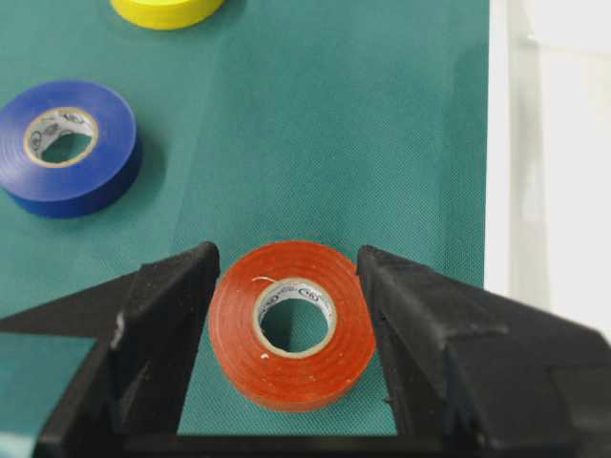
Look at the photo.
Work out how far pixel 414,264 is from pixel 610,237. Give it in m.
0.222
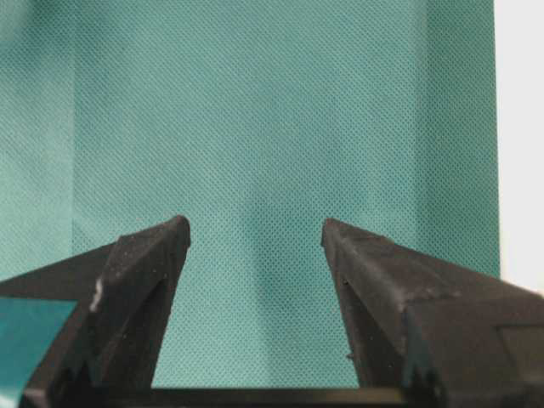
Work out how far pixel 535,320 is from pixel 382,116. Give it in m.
0.140
